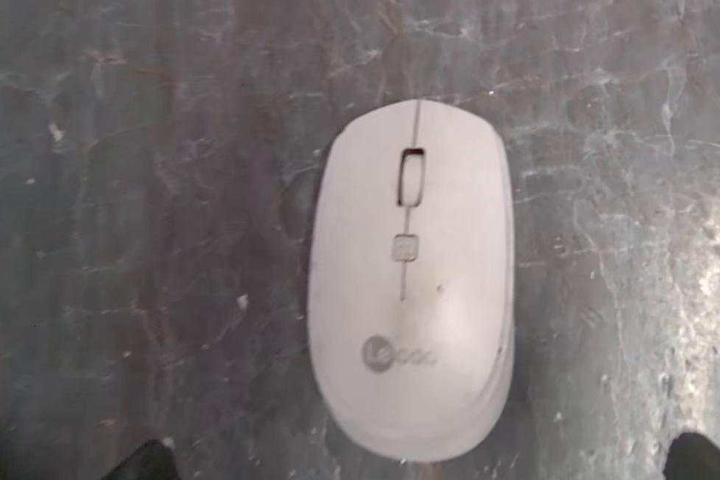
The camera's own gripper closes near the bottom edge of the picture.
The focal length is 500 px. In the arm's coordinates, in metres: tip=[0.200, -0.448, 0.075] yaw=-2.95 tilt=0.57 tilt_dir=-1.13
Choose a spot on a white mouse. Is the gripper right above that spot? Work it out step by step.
White mouse: pixel (410, 252)
Spot straight below the gripper: (441, 409)
Error right in the image ≈ -0.008 m
Error up in the image ≈ 0.037 m
Image right, in the arm's axes = (cos(yaw), sin(yaw)) = (cos(-2.95), sin(-2.95)) = (-0.982, -0.190)
Image up, in the arm's axes = (-sin(yaw), cos(yaw)) = (0.190, -0.982)
Move = error right × image right + error up × image up = -0.008 × (-0.982, -0.190) + 0.037 × (0.190, -0.982) = (0.015, -0.035) m
Goal = tip + move = (0.200, -0.448) + (0.015, -0.035) = (0.215, -0.483) m
Length of the move = √(0.015² + (-0.035)²) = 0.038 m
Lined up (within 0.02 m)? 0.038 ≥ 0.02, so no
